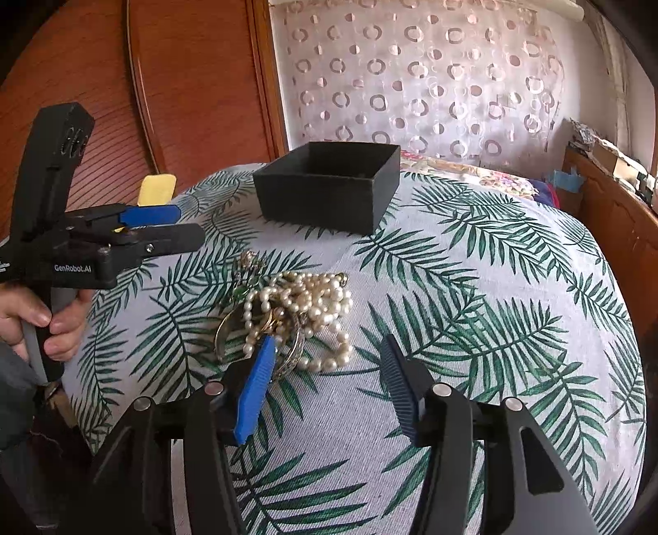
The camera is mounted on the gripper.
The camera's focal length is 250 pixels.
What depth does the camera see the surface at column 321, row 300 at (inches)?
6.2 inches
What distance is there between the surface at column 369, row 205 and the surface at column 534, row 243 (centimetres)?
18.5 centimetres
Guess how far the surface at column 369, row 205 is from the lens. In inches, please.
8.2 inches
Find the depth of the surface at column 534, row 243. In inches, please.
7.9 inches
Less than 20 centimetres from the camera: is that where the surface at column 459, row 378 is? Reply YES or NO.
YES
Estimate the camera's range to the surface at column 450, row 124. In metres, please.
1.531 metres
